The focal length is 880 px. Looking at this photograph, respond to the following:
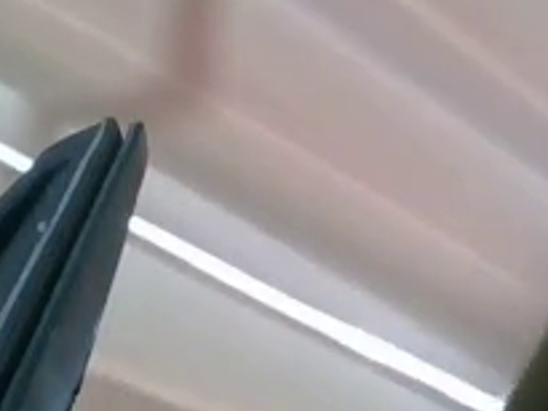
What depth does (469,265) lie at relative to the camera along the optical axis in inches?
28.85

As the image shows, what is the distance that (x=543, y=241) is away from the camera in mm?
764

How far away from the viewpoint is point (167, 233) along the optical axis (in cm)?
61.2

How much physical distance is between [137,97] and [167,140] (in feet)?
0.12

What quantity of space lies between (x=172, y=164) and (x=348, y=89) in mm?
154

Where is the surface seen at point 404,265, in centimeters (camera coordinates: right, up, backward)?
(10.5, -4.7, -69.9)

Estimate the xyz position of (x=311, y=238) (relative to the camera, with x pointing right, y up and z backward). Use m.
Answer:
(0.029, -0.024, -0.649)

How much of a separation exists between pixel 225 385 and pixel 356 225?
163 mm

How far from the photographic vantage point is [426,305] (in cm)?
70.1

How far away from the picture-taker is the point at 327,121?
67.4 cm

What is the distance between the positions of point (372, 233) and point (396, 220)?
0.03m

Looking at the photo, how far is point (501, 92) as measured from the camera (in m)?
0.72

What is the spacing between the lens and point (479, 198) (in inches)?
28.76

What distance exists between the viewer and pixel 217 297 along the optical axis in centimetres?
64.3

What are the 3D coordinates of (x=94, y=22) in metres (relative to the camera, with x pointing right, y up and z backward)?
(-0.119, 0.125, -0.614)

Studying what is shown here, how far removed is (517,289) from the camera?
0.76 meters
